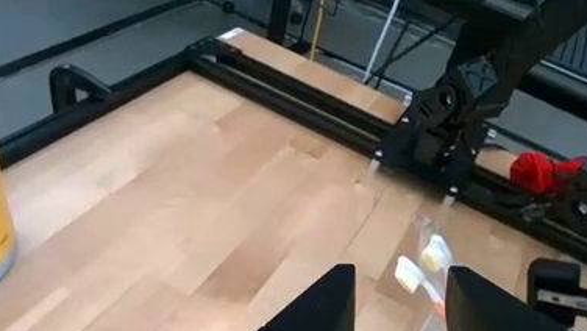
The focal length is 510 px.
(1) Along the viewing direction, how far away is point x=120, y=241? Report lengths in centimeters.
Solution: approx. 49.8 centimetres
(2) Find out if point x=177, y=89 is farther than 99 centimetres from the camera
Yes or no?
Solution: no
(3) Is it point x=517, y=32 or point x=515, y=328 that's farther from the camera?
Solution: point x=517, y=32
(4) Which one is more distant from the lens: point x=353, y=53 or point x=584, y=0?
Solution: point x=353, y=53
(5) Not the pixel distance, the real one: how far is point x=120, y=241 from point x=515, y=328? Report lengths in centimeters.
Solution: approx. 47.2 centimetres
